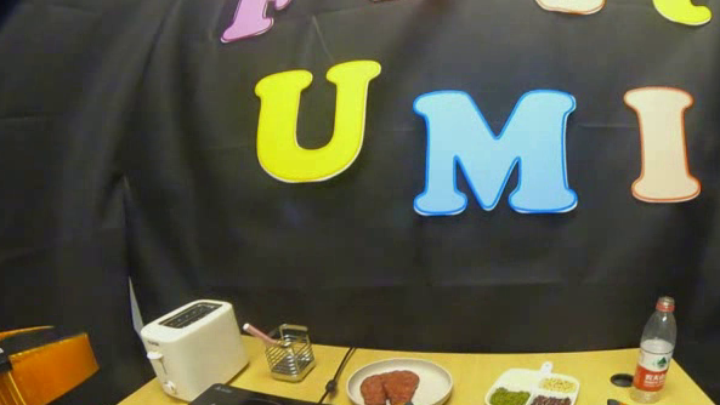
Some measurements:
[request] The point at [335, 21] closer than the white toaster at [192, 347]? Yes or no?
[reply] No.
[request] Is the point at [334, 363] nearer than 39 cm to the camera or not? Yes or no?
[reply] No.
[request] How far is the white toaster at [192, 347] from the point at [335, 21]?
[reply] Roughly 88.2 cm.
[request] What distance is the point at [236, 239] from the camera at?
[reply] Roughly 99.9 cm.
